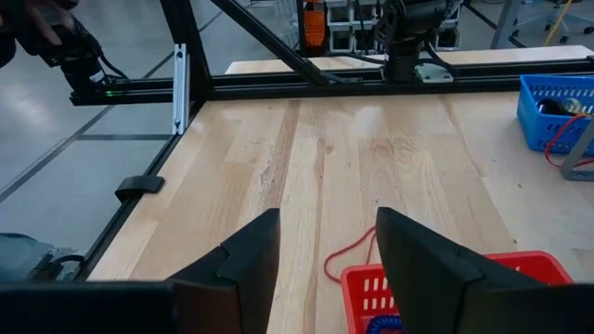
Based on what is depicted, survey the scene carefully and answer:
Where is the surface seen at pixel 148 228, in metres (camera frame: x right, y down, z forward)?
(-0.173, 0.069, 0.344)

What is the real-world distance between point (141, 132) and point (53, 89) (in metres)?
1.524

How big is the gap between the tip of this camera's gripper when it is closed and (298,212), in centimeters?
23.5

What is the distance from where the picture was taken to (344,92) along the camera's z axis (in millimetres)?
530

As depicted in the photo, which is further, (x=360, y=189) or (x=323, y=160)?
(x=323, y=160)

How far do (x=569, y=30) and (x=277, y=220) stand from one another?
3864mm

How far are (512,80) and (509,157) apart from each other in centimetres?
19.1

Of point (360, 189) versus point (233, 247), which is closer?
point (233, 247)

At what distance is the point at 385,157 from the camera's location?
0.401 metres

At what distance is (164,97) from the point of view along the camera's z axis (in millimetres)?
577

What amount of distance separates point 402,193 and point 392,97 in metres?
0.228

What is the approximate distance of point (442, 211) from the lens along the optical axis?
0.324m

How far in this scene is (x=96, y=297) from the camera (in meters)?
0.035

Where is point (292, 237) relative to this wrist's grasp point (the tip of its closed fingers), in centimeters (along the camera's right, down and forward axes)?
(-1.6, 5.5, 20.7)

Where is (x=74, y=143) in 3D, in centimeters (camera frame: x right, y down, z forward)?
(-156.5, -17.5, 208.4)

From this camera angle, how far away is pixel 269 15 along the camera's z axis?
336.1 centimetres

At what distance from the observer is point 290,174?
0.391 metres

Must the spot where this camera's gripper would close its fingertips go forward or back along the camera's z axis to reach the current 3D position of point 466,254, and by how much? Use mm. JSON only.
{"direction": "back", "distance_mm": 40}

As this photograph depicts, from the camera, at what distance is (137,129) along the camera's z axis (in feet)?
7.064

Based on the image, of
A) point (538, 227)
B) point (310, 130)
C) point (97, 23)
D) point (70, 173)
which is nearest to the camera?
point (538, 227)

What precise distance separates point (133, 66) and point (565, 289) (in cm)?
346.3

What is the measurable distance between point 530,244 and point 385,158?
7.03 inches

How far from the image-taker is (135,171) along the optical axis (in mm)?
1777

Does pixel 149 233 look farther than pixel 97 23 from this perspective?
No

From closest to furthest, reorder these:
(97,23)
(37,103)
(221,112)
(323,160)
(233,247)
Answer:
(233,247) → (323,160) → (221,112) → (37,103) → (97,23)

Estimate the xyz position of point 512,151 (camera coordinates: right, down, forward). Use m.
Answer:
(0.277, -0.021, 0.386)

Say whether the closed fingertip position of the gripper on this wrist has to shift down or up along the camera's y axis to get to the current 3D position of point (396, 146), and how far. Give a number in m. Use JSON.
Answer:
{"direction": "up", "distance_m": 0.049}
